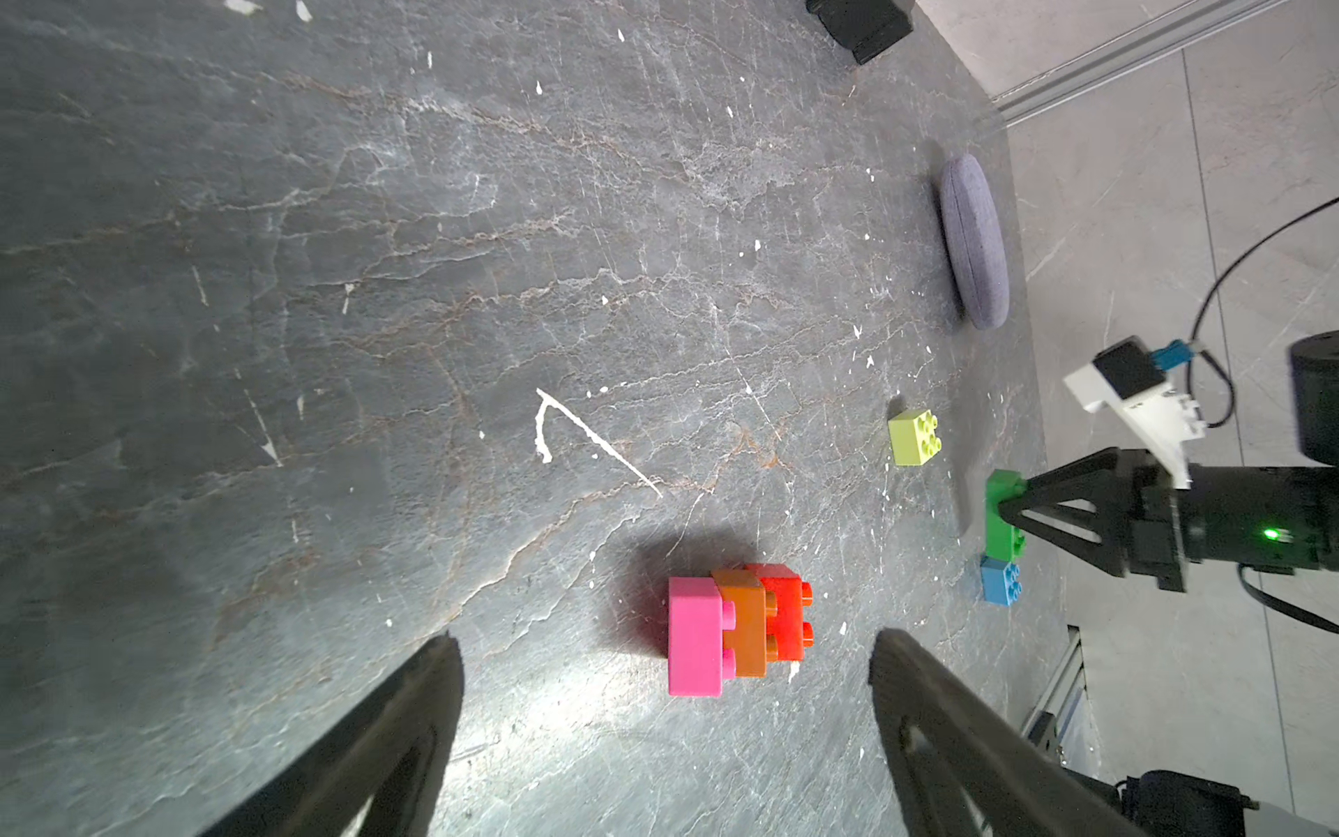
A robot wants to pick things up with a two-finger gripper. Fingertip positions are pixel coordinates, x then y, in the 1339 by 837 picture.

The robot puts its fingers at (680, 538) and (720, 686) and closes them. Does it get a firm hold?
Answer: Yes

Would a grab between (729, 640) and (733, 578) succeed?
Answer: No

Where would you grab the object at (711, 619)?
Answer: [[681, 525], [725, 699]]

